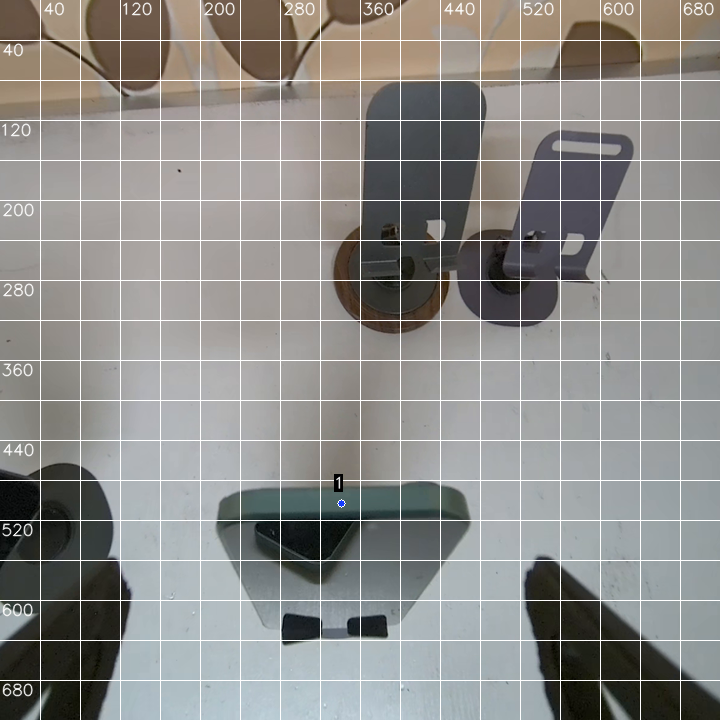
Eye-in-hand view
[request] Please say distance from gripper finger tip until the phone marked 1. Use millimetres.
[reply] 19 mm
